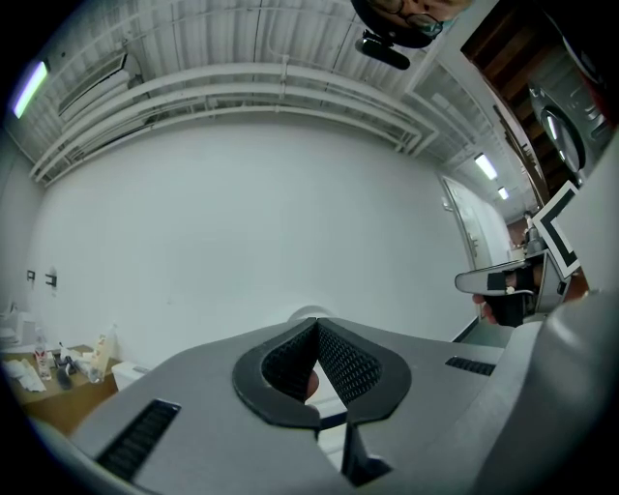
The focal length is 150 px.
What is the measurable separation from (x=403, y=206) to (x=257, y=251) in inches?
48.37

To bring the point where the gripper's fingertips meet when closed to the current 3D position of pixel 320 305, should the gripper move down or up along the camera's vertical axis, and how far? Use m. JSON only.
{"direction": "down", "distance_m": 0.233}

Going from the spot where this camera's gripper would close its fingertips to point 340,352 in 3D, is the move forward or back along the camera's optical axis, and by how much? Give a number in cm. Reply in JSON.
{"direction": "back", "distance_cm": 3.2}

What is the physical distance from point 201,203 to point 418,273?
1.56 metres

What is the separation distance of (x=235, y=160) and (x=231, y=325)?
1.06 meters

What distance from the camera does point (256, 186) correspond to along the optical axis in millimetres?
867

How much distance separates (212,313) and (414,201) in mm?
1777

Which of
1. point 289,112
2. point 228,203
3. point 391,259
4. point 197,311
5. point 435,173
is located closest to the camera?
point 197,311

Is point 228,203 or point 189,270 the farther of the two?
point 228,203

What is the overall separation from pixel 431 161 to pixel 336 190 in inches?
82.10

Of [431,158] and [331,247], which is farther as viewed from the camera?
[431,158]

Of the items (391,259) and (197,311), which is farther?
(391,259)

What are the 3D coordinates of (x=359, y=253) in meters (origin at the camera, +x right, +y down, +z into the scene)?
(0.293, 0.045, 0.882)

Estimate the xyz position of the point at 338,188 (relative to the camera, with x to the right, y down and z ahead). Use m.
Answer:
(0.196, -0.428, 1.017)

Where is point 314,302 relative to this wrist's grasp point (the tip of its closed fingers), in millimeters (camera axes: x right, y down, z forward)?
(6, 235, 619)

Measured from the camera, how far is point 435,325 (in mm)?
866

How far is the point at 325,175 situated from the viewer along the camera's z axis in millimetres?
1027

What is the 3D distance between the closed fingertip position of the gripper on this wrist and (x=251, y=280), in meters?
0.67

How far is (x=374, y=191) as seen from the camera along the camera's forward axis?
110.4 cm

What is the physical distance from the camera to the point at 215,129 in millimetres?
954

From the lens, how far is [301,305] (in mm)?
708

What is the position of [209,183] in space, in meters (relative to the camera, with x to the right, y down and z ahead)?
(-0.669, -0.413, 0.797)

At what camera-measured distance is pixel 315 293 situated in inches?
29.32

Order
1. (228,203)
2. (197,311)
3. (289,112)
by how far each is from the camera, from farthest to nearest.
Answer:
(289,112), (228,203), (197,311)

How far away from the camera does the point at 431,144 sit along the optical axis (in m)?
1.52

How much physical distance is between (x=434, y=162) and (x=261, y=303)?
116.19 inches

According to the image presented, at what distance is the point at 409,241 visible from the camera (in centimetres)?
103.4
